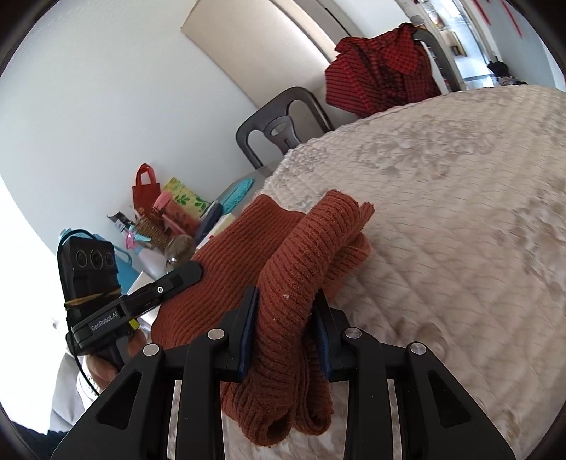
Distance of point column 429, row 304 from the lens?
Answer:
12.2 cm.
How do point column 331, row 74 and point column 344, row 218 compare, which is closer to the camera?
Answer:
Point column 344, row 218.
In this picture, how far from the camera is point column 275, row 103?
Answer:
65.3 cm.
